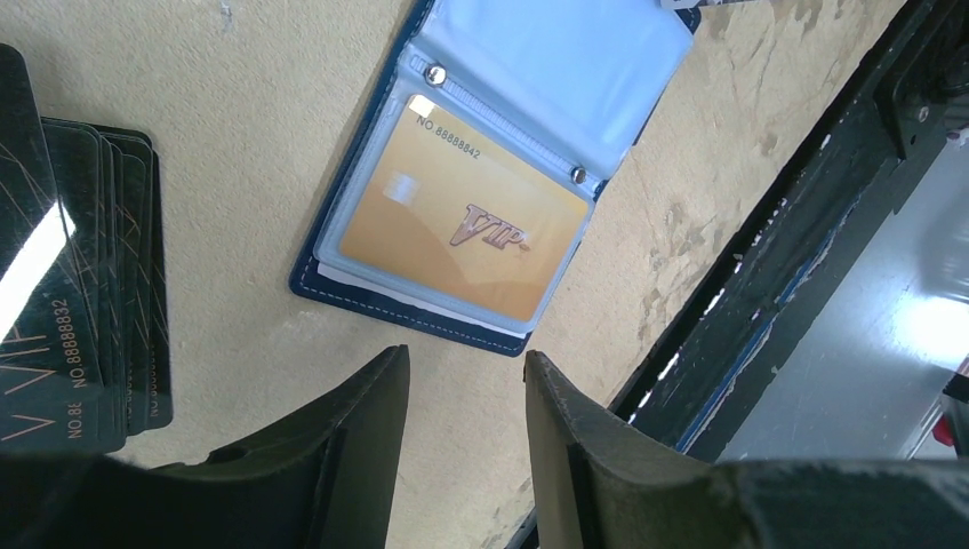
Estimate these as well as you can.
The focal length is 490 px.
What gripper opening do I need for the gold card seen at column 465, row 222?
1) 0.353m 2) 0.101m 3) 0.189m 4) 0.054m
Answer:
4) 0.054m
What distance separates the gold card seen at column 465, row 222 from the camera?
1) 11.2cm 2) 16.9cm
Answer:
2) 16.9cm
